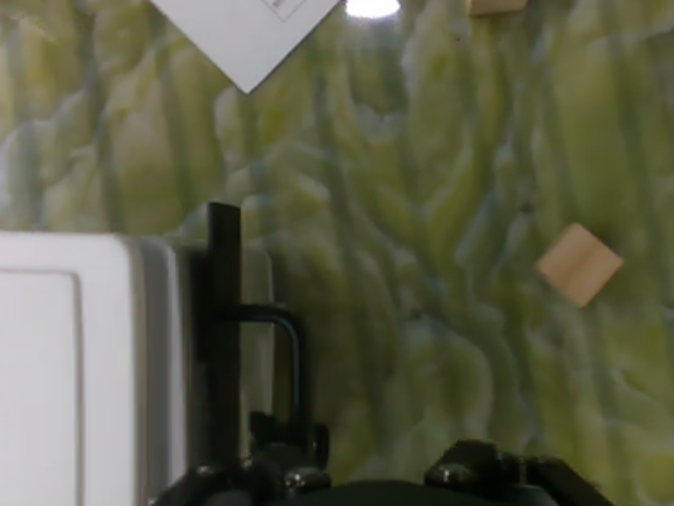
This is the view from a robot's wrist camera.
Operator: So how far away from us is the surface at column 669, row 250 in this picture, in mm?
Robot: 395mm.
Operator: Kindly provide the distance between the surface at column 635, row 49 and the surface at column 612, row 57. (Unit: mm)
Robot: 12mm.
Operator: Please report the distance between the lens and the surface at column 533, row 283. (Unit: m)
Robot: 0.402m.
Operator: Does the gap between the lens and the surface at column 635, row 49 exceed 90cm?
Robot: No.
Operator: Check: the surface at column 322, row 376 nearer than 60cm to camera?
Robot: Yes.
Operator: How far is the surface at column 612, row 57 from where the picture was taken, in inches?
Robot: 15.7in.
